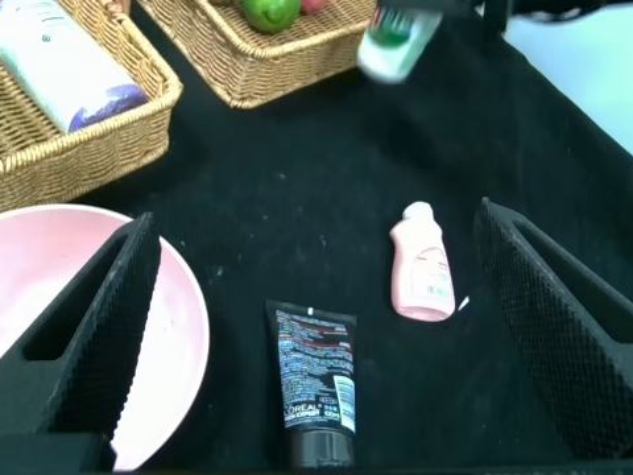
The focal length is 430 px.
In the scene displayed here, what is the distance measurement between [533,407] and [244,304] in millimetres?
266

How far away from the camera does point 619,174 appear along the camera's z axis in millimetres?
648

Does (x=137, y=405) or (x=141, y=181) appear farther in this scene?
(x=141, y=181)

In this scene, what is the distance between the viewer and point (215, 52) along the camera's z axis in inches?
15.17

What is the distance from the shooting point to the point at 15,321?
0.789 ft

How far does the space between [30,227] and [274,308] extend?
17.2 centimetres

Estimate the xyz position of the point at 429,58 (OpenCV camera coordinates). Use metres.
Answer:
(0.155, -0.247, 0.600)

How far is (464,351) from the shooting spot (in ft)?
1.246

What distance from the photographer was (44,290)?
0.822 feet

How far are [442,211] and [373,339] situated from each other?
0.578 ft

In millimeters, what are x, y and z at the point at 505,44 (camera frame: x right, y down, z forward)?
(310, -318, 722)

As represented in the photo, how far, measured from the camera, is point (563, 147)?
62.2cm

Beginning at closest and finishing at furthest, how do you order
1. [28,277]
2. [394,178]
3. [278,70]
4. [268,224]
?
[28,277] < [268,224] < [278,70] < [394,178]

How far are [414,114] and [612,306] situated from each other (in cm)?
46.8

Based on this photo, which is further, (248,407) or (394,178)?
(394,178)

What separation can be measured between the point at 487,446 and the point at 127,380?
33.3cm

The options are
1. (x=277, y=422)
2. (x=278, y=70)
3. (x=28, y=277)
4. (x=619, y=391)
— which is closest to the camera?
(x=619, y=391)

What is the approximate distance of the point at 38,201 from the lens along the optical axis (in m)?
0.275

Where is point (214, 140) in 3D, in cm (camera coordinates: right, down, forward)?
(-9.3, -8.8, 38.1)

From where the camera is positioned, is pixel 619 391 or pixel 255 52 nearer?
pixel 619 391

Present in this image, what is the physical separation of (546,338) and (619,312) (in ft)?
0.046

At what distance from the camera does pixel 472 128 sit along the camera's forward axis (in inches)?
21.86

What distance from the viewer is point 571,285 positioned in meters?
0.096
